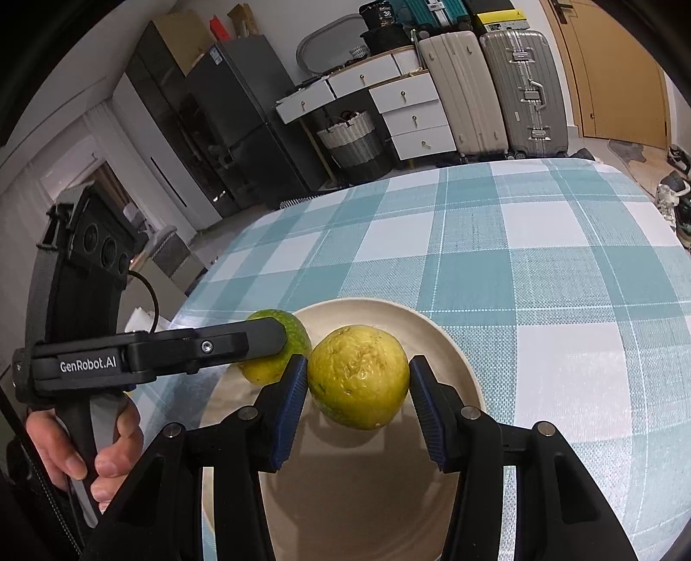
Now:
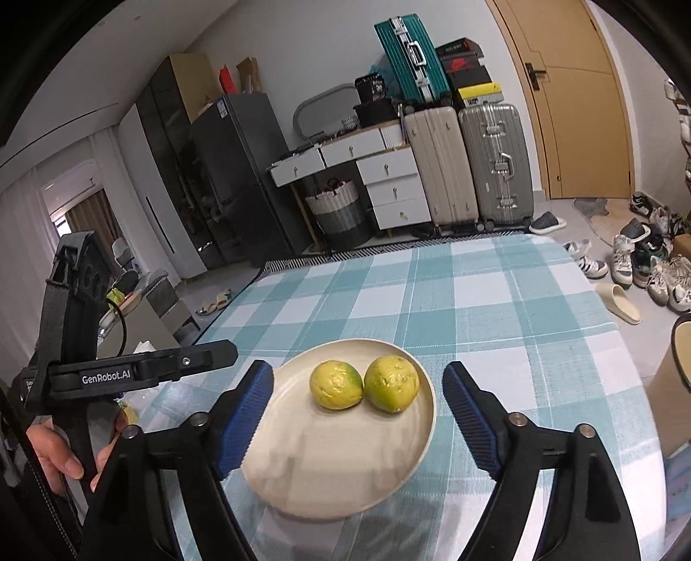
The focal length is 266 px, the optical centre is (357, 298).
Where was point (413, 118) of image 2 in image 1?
[429, 42]
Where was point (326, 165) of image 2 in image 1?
[336, 96]
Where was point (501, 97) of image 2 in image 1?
[526, 24]
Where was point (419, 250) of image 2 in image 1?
[449, 171]
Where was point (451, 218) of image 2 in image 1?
[478, 148]
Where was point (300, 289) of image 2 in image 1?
[298, 226]
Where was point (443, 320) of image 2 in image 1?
[493, 268]
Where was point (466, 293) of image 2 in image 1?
[522, 226]
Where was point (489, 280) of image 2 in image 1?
[551, 211]
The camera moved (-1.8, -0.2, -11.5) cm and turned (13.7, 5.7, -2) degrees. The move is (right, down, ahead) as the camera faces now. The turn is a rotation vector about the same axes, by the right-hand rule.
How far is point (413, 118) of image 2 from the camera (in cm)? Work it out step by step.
In image 1: (429, 42)
Lens distortion: too large to triangulate
Depth ≈ 120.5 cm
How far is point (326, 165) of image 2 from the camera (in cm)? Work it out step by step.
In image 1: (336, 96)
Lens distortion: too large to triangulate
Depth ≈ 153.3 cm
